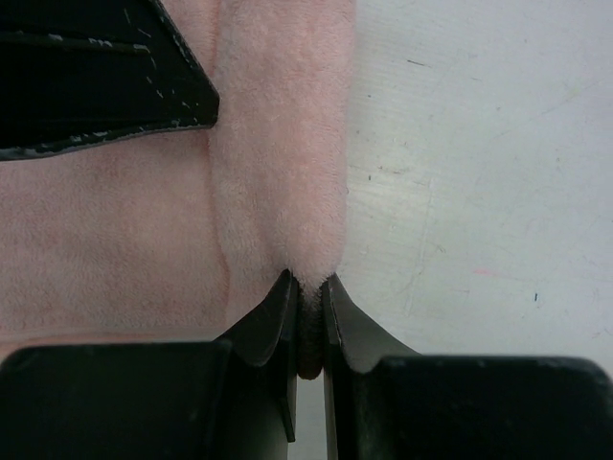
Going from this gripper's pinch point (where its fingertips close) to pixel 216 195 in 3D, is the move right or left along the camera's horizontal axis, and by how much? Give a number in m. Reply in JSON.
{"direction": "left", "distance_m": 0.039}

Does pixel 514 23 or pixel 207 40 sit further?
pixel 514 23

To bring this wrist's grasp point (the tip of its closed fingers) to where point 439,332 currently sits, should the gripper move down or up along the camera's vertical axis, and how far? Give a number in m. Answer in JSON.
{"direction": "down", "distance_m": 0.032}

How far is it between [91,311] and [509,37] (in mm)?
253

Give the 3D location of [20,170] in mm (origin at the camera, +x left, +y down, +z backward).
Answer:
(125, -28, -158)

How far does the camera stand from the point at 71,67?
0.300ft

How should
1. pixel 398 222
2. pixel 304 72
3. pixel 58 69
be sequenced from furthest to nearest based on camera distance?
1. pixel 398 222
2. pixel 304 72
3. pixel 58 69

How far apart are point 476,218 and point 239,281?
12.9cm

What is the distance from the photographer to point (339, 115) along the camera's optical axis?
0.470 feet

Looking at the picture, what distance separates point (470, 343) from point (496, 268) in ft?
0.139

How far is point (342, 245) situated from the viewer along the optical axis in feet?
0.441

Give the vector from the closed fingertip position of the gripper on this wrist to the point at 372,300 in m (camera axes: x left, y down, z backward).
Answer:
(-0.031, 0.015, -0.043)

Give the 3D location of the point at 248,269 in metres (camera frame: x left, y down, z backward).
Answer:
(0.026, 0.014, -0.152)

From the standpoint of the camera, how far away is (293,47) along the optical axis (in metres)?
0.142

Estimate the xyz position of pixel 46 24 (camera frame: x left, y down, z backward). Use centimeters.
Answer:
(6.0, -4.8, -8.4)

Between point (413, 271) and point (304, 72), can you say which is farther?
point (413, 271)

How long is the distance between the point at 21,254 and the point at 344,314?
14.7 cm

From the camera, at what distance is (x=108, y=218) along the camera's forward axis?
6.41 inches

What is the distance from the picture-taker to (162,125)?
0.390 feet

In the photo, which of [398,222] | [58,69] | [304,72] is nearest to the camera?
[58,69]

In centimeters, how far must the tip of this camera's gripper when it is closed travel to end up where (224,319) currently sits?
4.8

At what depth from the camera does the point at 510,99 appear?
0.205 metres

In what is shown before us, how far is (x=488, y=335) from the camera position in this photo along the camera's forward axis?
0.201 m

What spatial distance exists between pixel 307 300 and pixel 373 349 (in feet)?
0.173

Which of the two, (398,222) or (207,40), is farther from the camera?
(398,222)

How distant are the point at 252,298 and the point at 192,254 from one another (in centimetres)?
3.5

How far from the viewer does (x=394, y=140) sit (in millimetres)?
195
